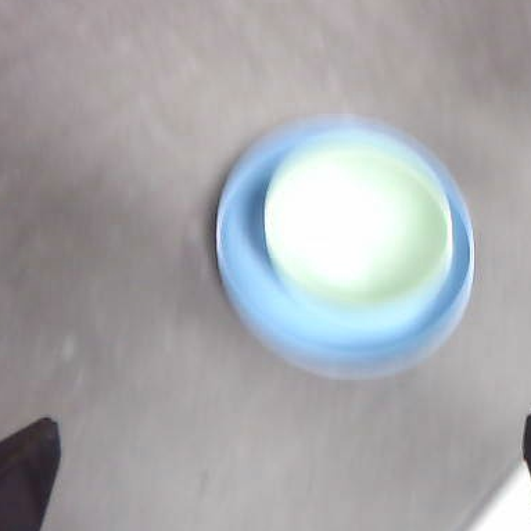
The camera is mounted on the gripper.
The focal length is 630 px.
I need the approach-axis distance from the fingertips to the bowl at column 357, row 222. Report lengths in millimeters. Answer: 386mm
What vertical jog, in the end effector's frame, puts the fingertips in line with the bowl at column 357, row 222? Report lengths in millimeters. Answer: down 62mm
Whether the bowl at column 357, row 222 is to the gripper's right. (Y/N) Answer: Y
